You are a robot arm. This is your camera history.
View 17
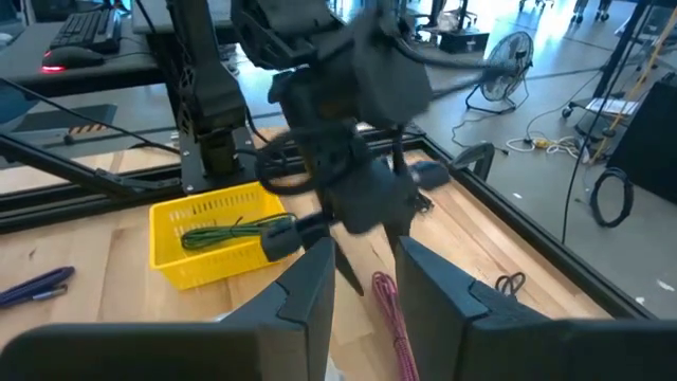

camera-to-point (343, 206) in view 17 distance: 0.26 meters
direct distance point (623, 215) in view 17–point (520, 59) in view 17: 1.62 meters
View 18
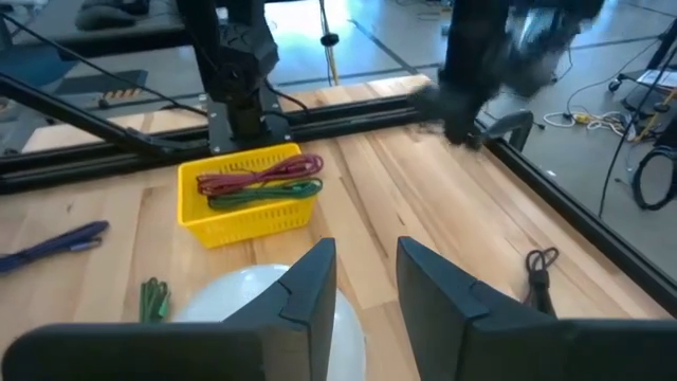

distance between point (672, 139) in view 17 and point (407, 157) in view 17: 2.08 meters
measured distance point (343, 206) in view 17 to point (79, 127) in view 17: 2.93 meters
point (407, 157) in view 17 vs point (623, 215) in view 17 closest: Point (407, 157) in view 17
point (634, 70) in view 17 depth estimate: 2.73 meters
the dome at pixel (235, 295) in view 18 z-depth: 0.17 meters
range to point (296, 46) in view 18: 3.32 meters
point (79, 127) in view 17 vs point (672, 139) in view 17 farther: Point (79, 127) in view 17
